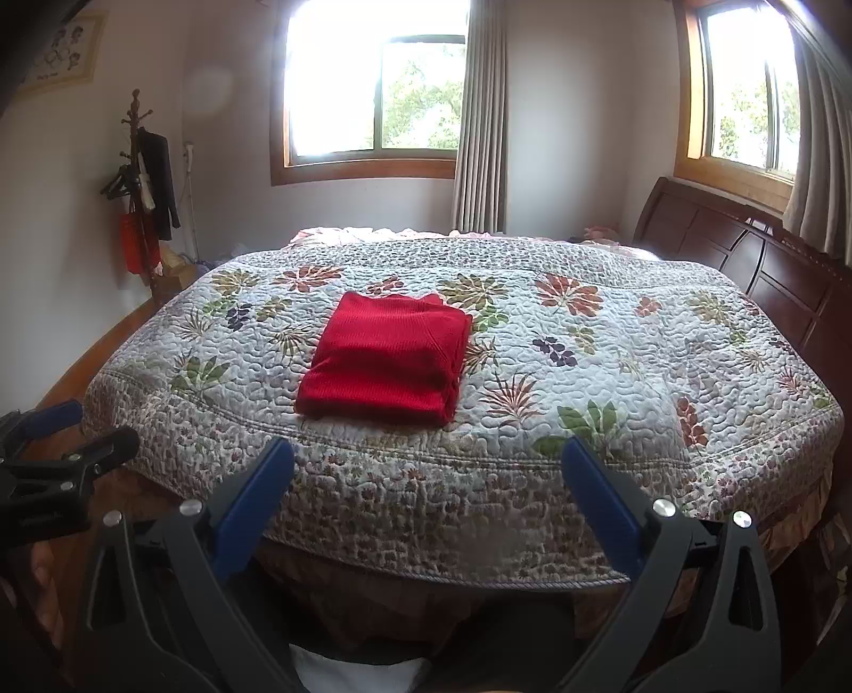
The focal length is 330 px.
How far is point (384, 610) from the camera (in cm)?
37.1
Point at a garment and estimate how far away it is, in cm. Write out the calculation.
Pixel: (386, 363)
Edges: (315, 350), (463, 363)
Apparent size = √((463 − 315)² + (363 − 350)²) = 149 px
Actual size ≈ 22.6 cm
Depth = focal length × actual size / apparent size = 330 × 22.6 / 149 = 50.1 cm
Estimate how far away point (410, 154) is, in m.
2.07
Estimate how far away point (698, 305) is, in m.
0.58
